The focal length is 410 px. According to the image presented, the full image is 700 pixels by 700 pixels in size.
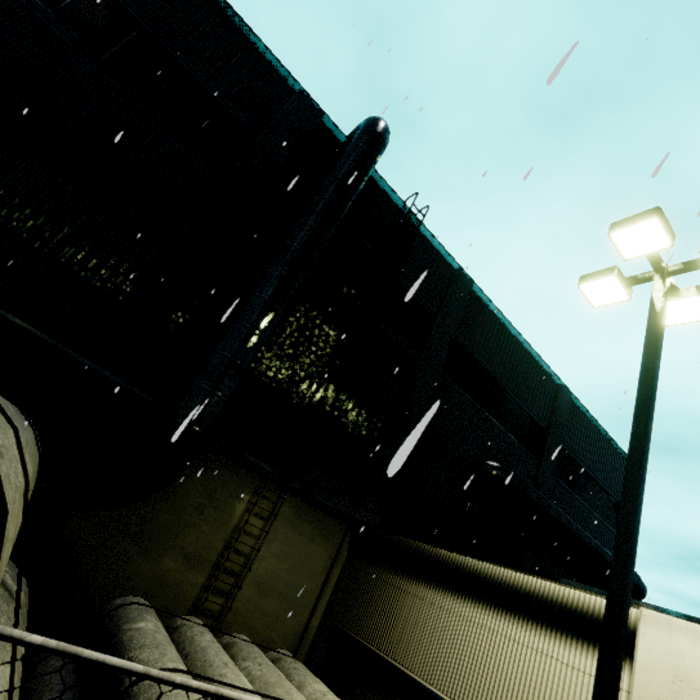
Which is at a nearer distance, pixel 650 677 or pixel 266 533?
pixel 650 677

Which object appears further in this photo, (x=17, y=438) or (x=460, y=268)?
(x=460, y=268)

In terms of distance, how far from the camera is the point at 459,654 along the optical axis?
24.2 ft

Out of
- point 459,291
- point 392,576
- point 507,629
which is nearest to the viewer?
point 507,629

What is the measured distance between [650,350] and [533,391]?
41.0ft

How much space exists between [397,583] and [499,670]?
116 inches

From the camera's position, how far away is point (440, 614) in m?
8.13

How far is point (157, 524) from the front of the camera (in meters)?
8.75

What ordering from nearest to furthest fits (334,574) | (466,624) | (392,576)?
1. (466,624)
2. (392,576)
3. (334,574)

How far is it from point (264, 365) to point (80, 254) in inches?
185

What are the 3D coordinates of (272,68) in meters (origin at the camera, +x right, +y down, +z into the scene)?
(-2.27, -8.19, 12.57)

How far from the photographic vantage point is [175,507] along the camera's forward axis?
9.02 m

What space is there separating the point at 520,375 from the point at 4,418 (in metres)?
17.8

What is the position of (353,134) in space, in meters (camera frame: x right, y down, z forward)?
(0.12, -6.95, 13.84)

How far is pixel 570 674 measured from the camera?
19.9 feet

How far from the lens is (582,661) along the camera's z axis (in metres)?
6.06

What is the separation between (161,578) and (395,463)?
10.0 meters

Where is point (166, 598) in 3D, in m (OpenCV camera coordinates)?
(-3.96, 5.41, 8.60)

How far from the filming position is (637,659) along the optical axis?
5.48 metres

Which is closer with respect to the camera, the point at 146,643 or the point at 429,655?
the point at 146,643

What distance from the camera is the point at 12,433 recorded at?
7.87 ft

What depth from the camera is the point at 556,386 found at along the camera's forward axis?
19209mm

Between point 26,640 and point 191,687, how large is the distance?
64 cm
